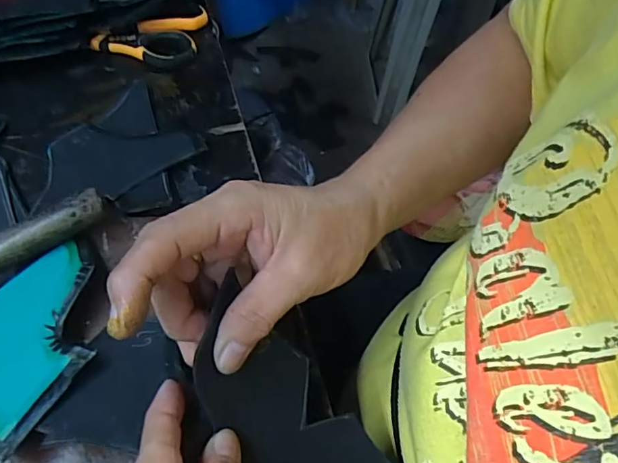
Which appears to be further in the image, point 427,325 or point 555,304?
point 427,325

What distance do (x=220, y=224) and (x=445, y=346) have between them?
13.0 cm

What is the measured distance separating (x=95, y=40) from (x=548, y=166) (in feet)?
1.38

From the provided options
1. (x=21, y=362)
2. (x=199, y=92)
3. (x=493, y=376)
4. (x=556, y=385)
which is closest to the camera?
(x=556, y=385)

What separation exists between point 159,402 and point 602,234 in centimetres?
19.2

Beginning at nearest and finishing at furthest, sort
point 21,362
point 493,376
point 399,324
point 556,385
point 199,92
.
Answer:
point 556,385
point 493,376
point 21,362
point 399,324
point 199,92

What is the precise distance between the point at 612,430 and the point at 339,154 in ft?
4.36

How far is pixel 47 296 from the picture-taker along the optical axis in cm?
28.9

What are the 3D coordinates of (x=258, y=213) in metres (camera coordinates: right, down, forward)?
(-0.023, -0.008, 0.230)

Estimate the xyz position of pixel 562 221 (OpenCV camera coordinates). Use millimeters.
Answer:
(94, -4, 194)

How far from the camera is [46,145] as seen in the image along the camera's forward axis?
1.344 feet

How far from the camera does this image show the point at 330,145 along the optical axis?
1495mm

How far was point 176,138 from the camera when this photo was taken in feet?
1.32

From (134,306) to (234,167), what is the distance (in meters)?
0.22

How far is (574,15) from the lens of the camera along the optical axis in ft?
0.87

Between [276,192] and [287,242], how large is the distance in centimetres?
2.5

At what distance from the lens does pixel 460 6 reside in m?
1.57

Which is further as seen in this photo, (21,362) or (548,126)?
(21,362)

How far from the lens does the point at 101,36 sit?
468 millimetres

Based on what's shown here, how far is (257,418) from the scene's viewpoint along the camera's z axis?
0.816 feet

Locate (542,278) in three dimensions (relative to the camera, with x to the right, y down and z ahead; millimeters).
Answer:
(89, 18, 197)

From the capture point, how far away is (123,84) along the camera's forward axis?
1.484ft

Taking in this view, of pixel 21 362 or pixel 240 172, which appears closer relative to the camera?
pixel 21 362
